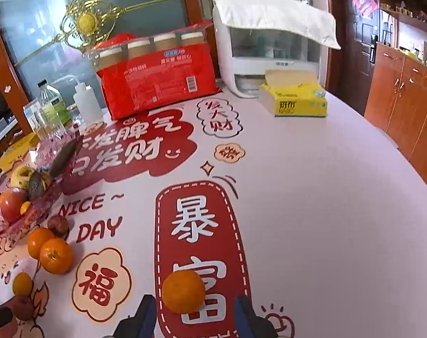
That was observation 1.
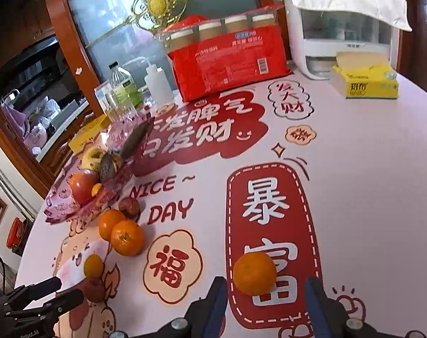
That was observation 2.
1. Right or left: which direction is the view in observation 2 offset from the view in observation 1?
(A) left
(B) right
(A)
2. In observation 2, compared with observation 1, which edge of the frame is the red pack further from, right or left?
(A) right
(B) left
(B)
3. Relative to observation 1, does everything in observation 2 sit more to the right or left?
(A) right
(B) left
(A)
